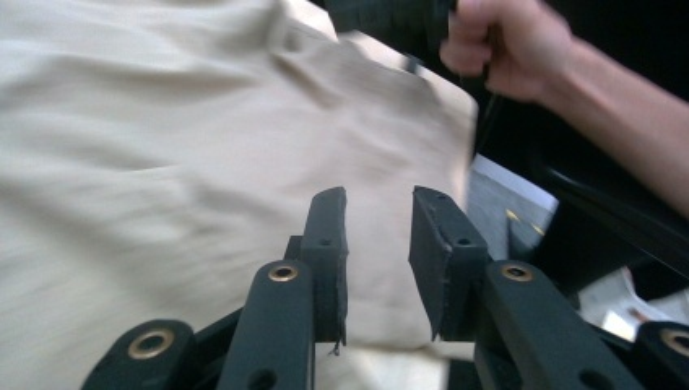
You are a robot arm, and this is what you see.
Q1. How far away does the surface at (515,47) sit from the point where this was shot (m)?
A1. about 0.249 metres

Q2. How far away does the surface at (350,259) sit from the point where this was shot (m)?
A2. about 0.207 metres

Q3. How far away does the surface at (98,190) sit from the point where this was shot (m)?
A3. about 0.168 metres

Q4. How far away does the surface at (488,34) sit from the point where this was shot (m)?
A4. about 0.257 metres

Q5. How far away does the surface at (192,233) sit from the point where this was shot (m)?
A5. about 0.170 metres

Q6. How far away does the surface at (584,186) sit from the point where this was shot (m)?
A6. about 0.311 metres

